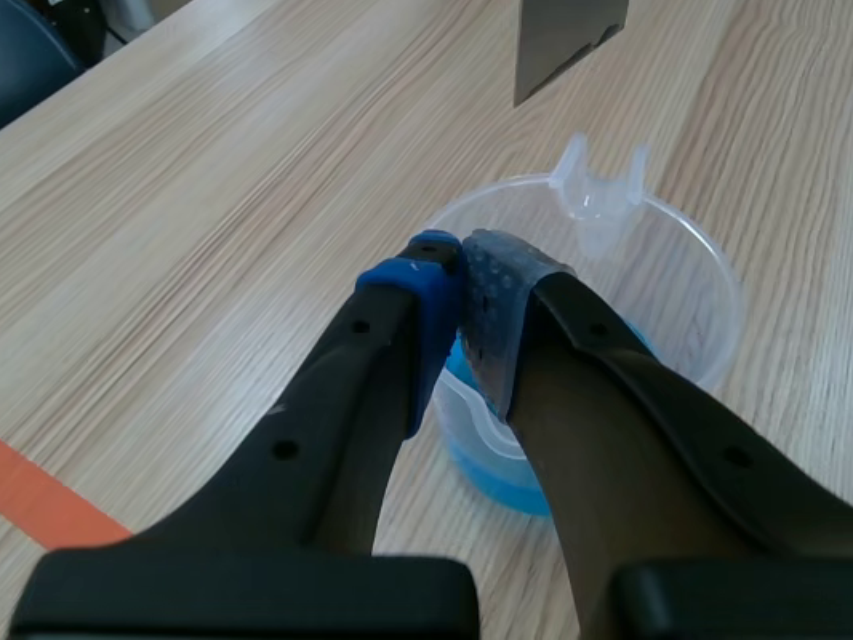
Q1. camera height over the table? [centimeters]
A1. 22.3

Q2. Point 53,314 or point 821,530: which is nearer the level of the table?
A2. point 53,314

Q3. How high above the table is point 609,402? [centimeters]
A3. 14.8

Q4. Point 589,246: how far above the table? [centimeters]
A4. 6.8

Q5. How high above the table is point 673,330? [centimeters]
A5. 6.4

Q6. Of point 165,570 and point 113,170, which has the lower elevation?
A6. point 113,170

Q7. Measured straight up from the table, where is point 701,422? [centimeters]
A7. 15.5

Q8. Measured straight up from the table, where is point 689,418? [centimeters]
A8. 15.5

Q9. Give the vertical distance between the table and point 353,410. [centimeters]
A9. 15.7

